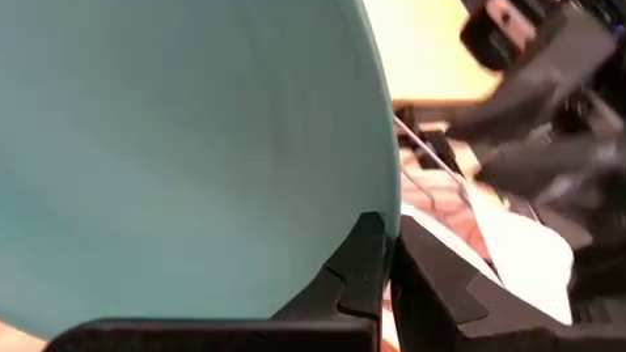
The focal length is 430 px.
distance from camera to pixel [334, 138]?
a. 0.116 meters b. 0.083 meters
a

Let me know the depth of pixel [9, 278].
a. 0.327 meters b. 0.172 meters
b

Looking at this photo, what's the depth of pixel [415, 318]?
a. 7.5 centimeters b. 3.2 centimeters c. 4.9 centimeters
a

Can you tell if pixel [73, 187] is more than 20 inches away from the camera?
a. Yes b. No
b

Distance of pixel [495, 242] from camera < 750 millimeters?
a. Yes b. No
a

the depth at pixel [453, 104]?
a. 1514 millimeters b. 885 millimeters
b

